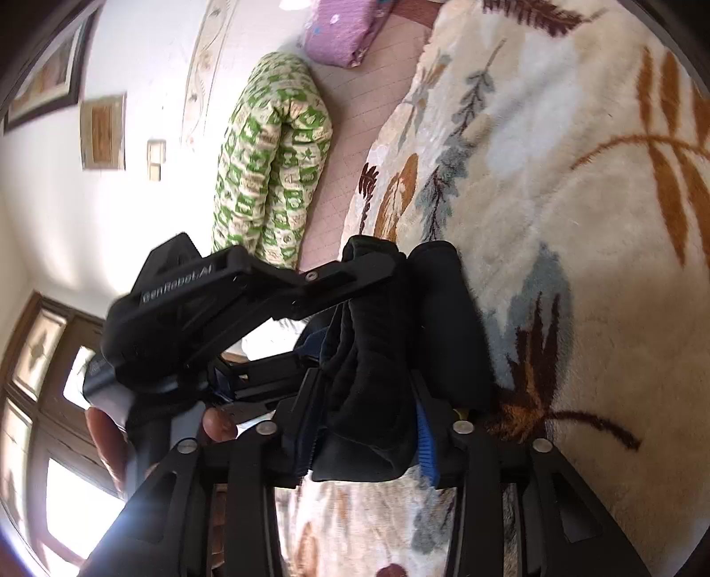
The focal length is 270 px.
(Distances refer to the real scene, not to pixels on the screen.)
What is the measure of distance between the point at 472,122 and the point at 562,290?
140mm

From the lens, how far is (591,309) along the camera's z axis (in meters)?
0.070

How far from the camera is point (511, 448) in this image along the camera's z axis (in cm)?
6.5

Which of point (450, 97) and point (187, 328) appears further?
point (450, 97)

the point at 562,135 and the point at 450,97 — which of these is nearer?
the point at 562,135

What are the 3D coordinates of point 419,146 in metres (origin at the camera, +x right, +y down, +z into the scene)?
(0.063, -0.176, 0.261)

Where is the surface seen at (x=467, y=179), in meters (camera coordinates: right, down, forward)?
(0.073, -0.088, 0.166)

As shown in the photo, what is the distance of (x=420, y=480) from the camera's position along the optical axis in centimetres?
14.2

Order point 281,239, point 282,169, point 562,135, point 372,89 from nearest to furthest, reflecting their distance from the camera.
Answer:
point 562,135 → point 372,89 → point 282,169 → point 281,239

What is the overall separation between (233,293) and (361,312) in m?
0.053

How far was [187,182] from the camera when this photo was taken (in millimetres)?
739

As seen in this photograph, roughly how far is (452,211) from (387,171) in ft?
0.745

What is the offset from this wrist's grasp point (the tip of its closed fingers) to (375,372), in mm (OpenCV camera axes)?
(3, -14, -37)

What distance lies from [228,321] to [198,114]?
0.868 m

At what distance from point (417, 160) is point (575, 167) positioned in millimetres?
207

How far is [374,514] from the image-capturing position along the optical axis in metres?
0.178

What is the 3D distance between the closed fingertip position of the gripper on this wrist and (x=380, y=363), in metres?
0.038

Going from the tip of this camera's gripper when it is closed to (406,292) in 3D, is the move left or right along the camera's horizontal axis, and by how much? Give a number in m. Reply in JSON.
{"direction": "right", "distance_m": 0.019}

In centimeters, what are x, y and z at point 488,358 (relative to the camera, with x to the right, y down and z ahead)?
(6.1, 2.6, 12.2)

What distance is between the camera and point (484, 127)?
13.9 cm

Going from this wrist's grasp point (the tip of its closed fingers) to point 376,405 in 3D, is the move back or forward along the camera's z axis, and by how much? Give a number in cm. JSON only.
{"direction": "back", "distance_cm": 4.2}

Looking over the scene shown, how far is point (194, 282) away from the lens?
3.49 inches

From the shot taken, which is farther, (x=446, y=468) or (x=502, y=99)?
(x=502, y=99)

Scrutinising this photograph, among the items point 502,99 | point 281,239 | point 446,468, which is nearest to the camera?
point 446,468

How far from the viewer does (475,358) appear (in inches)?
4.70

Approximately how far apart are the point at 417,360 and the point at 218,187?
0.502 meters

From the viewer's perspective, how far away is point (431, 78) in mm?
254
